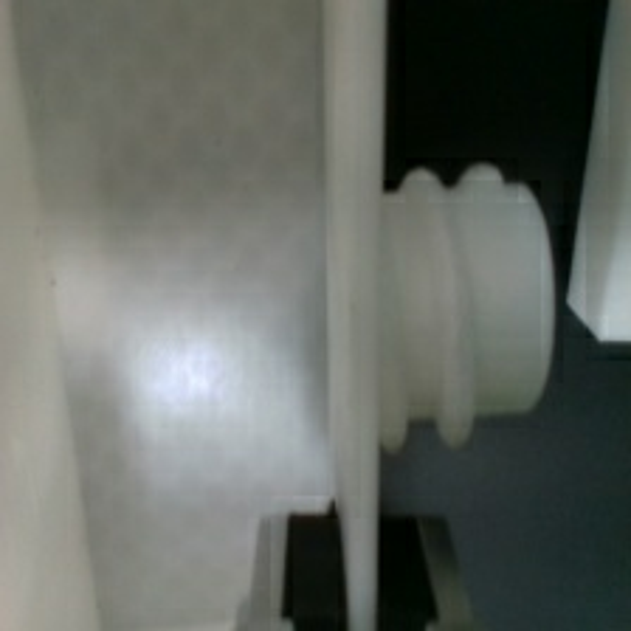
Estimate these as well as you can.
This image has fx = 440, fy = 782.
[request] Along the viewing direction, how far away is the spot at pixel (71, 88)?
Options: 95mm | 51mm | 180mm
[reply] 95mm
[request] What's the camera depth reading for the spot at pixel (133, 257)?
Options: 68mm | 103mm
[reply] 103mm
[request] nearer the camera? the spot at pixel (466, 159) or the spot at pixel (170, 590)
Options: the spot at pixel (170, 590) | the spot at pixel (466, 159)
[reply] the spot at pixel (466, 159)
